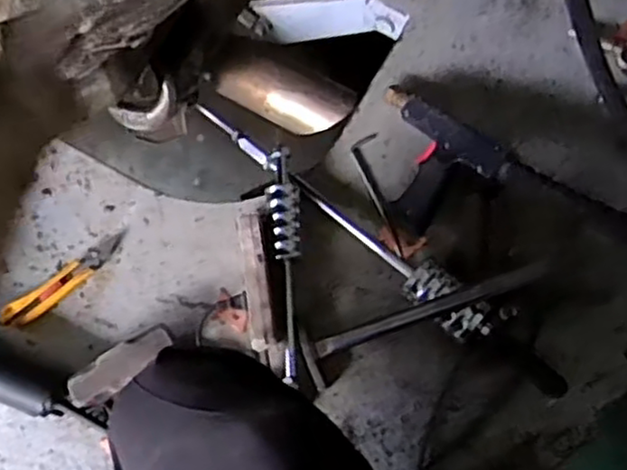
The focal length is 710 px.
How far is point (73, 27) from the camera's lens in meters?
0.408

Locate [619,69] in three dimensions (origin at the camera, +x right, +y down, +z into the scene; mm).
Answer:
(437, -236, 1027)

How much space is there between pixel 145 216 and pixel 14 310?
20.4 centimetres

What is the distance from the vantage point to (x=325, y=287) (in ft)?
3.080

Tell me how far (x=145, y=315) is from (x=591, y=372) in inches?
23.11

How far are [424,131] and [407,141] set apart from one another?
27 millimetres

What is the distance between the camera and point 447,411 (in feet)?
2.936

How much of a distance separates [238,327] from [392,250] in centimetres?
22.4

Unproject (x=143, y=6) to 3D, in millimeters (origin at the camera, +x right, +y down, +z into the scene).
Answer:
(-100, -134, 420)

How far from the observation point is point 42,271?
37.15 inches

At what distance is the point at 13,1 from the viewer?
359 mm

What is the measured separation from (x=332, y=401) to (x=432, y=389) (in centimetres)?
12.6

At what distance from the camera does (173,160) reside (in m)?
1.536

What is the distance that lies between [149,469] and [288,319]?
0.310 m

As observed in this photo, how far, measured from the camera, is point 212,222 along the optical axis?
0.956 metres

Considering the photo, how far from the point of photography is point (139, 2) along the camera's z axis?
15.88 inches

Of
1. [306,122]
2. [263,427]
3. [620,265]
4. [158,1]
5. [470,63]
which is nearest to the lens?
[158,1]

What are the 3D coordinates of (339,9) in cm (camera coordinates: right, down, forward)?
(4.1, -36.3, 115.1)

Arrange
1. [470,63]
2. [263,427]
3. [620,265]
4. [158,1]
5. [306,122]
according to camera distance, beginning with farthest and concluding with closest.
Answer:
[470,63]
[620,265]
[306,122]
[263,427]
[158,1]

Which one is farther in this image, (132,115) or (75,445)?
(75,445)

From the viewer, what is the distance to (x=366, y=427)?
89.0 centimetres

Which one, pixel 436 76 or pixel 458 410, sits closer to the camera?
pixel 458 410

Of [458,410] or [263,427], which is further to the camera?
[458,410]
